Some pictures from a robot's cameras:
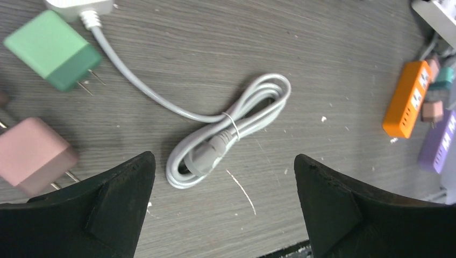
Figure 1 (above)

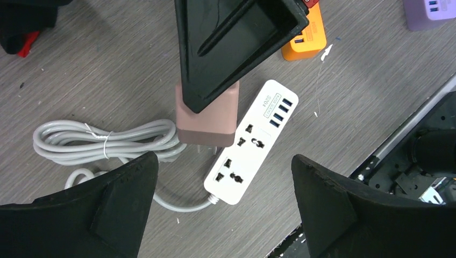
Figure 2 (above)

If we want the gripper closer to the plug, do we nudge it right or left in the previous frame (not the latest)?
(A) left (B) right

(A) left

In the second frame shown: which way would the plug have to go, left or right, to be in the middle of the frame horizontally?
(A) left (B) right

(A) left

